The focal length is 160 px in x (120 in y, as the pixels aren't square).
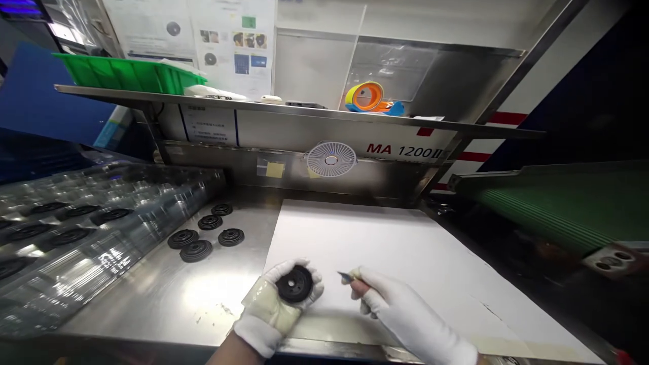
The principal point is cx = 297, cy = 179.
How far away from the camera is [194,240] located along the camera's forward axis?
39.9 cm

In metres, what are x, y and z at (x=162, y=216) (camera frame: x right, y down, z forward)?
(-0.329, 0.119, 0.387)

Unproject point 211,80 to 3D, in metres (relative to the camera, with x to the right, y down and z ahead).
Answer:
(-0.261, -0.403, 0.484)

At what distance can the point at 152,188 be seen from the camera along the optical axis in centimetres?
48.1

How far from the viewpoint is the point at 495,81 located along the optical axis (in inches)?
17.83

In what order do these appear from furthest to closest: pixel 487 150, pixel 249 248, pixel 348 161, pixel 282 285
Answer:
pixel 487 150, pixel 348 161, pixel 249 248, pixel 282 285

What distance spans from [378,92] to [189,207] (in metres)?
0.674

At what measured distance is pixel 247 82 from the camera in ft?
1.585

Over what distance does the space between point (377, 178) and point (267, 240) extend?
73.3 centimetres

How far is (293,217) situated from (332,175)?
22.7 centimetres

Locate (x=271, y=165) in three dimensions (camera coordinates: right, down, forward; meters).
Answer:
(-0.106, -0.080, 0.652)

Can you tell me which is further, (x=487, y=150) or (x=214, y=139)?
(x=487, y=150)

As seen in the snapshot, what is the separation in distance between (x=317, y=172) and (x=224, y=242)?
36.0 centimetres

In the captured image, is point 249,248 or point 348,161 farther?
point 348,161

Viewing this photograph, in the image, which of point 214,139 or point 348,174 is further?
point 348,174

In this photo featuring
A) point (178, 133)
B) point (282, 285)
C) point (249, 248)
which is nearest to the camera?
point (282, 285)

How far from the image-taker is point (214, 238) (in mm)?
418

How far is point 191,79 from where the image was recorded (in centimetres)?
41.5

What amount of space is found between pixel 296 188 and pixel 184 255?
608mm

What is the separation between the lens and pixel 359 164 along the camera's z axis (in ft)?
2.982

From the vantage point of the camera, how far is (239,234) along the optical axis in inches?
16.69

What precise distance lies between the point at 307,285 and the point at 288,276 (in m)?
0.036

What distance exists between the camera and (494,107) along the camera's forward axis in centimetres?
48.2
